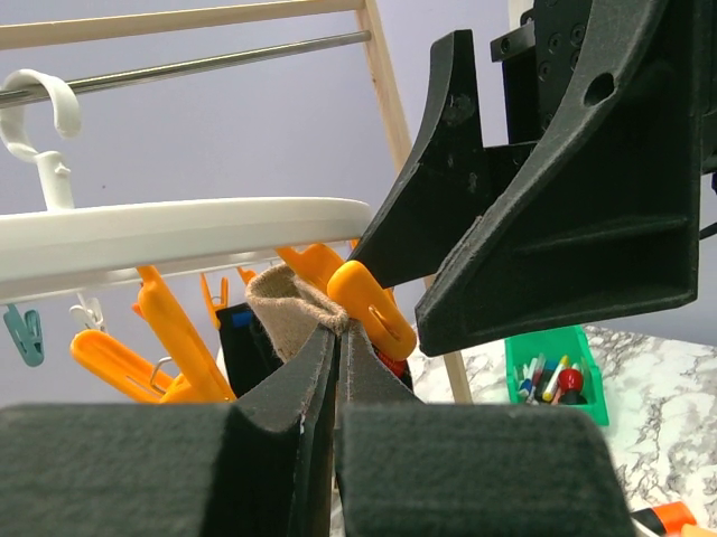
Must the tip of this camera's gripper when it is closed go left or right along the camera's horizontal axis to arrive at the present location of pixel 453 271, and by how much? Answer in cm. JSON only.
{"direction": "right", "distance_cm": 3.2}

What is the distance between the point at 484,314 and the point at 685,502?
1.770 ft

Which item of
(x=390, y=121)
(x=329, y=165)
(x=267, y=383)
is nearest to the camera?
(x=267, y=383)

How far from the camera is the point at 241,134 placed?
718 mm

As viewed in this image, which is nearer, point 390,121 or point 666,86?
point 666,86

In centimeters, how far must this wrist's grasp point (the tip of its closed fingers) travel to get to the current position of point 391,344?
1.8

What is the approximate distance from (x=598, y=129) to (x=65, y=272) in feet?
0.484

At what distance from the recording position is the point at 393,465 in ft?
0.100

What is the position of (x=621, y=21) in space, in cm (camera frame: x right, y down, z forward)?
(6.7, -6.5, 11.2)

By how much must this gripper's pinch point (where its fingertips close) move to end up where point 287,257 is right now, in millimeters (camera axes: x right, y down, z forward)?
(-20, -25, 6)

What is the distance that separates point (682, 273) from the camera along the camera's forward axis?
0.411 ft

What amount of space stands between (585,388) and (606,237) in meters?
0.602

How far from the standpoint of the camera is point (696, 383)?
0.629 meters

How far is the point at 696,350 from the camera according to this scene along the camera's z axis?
0.689 metres

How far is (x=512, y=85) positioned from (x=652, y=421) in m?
0.591

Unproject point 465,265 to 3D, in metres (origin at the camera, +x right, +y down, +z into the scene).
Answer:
(0.028, -0.002, 0.119)

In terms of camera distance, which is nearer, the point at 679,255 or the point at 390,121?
the point at 679,255

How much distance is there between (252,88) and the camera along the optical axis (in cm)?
72.0

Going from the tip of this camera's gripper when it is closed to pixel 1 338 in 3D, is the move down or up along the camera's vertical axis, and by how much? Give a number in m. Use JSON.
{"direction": "down", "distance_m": 0.061}

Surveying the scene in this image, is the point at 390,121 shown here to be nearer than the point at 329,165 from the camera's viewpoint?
Yes

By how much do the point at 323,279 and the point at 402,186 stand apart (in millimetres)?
56

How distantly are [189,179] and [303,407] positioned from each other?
671 mm

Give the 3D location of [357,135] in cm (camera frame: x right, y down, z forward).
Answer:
(-0.9, -27.6, 87.5)

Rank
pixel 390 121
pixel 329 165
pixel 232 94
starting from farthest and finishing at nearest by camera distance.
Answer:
pixel 329 165 > pixel 232 94 > pixel 390 121

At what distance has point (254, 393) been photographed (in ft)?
0.277

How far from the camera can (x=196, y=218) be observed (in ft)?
0.410

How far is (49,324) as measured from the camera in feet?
1.874
